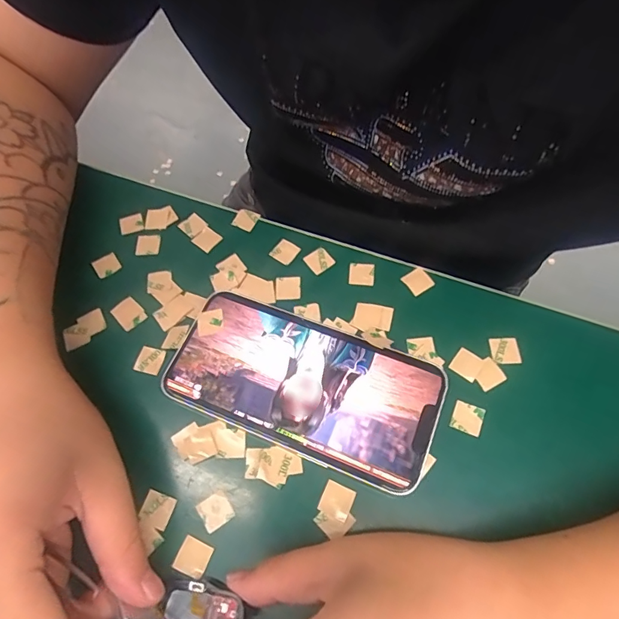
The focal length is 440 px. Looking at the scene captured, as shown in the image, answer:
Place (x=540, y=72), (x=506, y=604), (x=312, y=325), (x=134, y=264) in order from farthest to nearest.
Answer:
(x=134, y=264) → (x=312, y=325) → (x=540, y=72) → (x=506, y=604)

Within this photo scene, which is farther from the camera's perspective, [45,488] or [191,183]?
[191,183]

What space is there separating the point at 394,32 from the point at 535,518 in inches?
9.07

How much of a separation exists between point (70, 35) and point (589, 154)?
29.1 cm

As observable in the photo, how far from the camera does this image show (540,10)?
158 millimetres

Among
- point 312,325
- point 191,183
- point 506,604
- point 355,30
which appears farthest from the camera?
point 191,183

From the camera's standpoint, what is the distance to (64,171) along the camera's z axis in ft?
0.926

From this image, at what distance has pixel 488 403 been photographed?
238 mm

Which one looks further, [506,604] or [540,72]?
[540,72]

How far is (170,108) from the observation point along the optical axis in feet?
4.821

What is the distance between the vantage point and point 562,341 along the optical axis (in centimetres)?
25.7

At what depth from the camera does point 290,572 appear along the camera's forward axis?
185 mm

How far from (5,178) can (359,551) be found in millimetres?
259

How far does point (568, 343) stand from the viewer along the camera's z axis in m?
0.256

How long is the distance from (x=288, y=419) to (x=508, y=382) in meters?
0.122

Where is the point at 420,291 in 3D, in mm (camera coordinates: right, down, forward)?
(68, -11, 270)

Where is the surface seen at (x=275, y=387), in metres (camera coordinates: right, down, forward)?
(-0.019, 0.042, 0.239)

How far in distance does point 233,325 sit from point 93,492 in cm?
11.0

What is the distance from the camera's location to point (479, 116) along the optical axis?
203mm

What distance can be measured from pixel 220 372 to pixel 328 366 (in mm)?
60

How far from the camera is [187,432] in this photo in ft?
0.781

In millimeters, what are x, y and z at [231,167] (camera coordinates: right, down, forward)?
(-230, -422, 1317)

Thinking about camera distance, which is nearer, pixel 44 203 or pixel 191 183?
pixel 44 203
